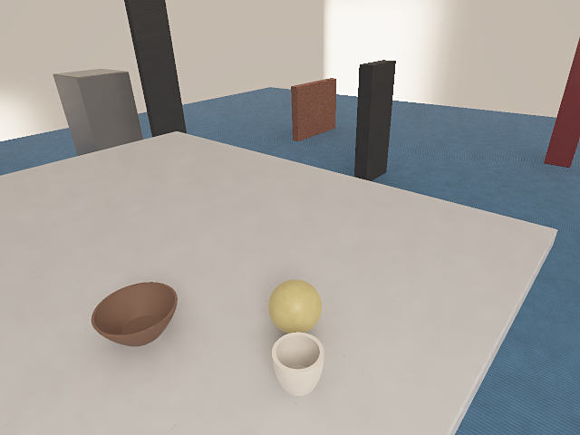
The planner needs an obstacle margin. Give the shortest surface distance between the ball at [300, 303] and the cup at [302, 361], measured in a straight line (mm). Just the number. 20
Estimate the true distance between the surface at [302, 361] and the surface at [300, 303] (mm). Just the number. 55
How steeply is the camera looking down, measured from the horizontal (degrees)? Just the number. 27
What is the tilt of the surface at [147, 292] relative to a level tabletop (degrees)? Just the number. 63
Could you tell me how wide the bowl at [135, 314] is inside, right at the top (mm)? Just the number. 82
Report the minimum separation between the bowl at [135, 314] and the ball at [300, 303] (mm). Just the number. 99
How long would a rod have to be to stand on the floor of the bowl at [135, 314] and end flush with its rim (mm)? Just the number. 32
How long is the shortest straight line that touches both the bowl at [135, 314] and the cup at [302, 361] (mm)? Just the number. 121
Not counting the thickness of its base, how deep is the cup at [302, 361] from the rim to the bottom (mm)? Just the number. 34
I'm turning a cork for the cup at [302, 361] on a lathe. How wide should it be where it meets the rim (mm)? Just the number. 39
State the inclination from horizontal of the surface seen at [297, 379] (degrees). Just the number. 86
